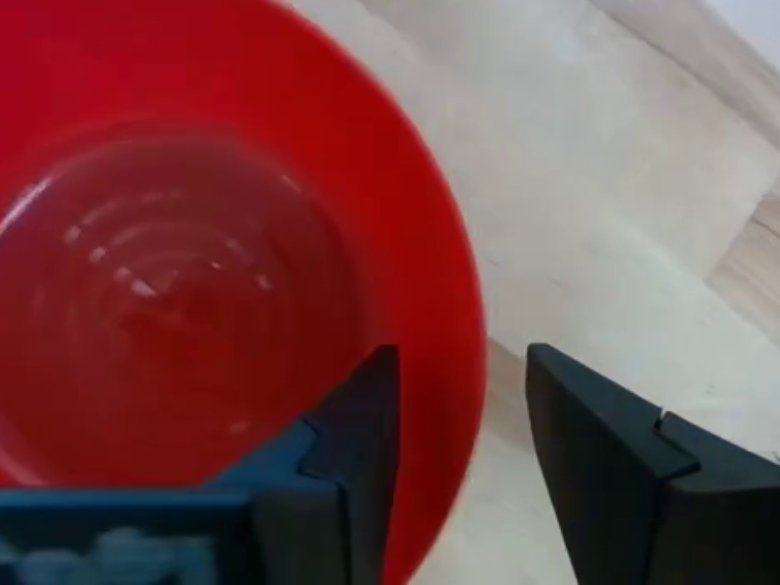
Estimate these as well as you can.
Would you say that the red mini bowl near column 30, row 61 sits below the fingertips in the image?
no
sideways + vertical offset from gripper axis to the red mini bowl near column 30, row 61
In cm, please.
8.8 centimeters left, 5.9 centimeters up
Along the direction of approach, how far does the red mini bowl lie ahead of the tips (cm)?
1.9 centimeters
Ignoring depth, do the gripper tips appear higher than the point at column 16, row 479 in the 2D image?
yes
